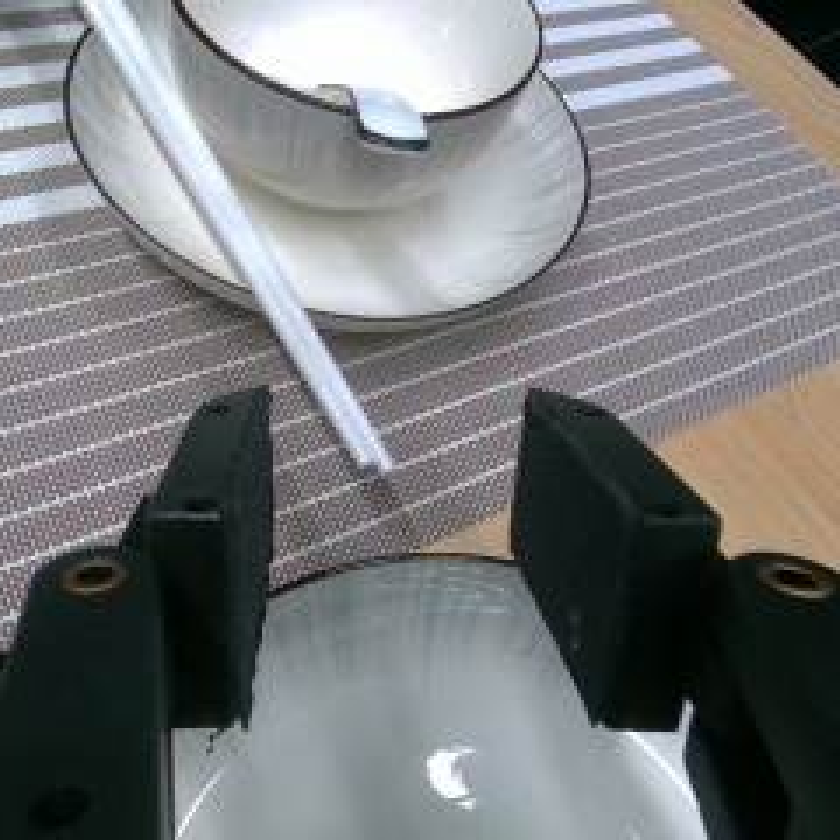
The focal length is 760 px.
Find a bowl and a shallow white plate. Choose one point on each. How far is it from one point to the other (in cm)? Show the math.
Bowl: at (351, 96), depth ≈ 18.8 cm
Shallow white plate: at (421, 736), depth ≈ 17.5 cm
Gap in the image plane ≈ 15.4 cm
Depth gap = 18.8 − 17.5 = 1.3 cm
Distance = √(gap in the image plane² + depth gap²) = √(15.4² + 1.3²) = 15.5 cm
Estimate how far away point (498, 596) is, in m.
0.174
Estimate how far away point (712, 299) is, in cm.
29.3
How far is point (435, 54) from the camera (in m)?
0.257
